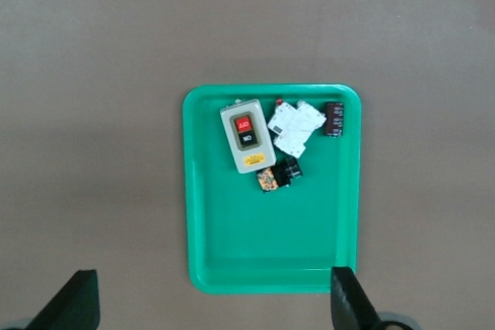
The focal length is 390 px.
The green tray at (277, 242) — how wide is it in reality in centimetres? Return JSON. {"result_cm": 26.6}
